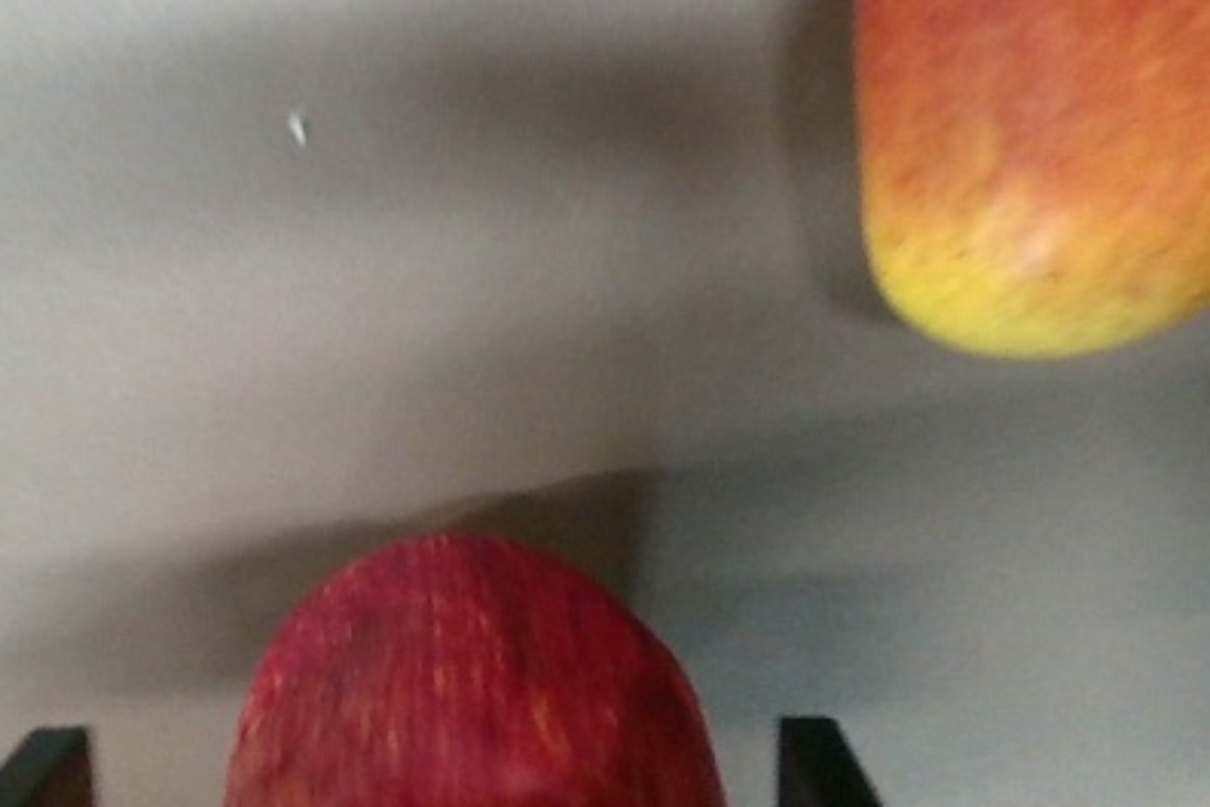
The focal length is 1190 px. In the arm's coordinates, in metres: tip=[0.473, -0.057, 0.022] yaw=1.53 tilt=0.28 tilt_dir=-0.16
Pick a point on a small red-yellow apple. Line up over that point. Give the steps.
Small red-yellow apple: pixel (472, 781)
Spot straight below the gripper: (442, 751)
Gap right in the image ~ 0.006 m
Gap up in the image ~ 0.017 m (measured in the arm's xy plane; from this camera angle, the point appears below the landing spot)
Image right, in the arm's axes = (cos(yaw), sin(yaw)) = (cos(1.53), sin(1.53)) = (0.041, 0.999)
Image up, in the arm's axes = (-sin(yaw), cos(yaw)) = (-0.999, 0.041)
Move = gap right * image right + gap up * image up = 0.006 * (0.041, 0.999) + 0.017 * (-0.999, 0.041) = (-0.017, 0.007) m
Target = tip + move = (0.473, -0.057) + (-0.017, 0.007) = (0.456, -0.050) m
Length of the move = sqrt((-0.017)**2 + 0.007**2) = 0.018 m
Lined up to begin with (within 0.02 m)? 0.018 < 0.02, so yes
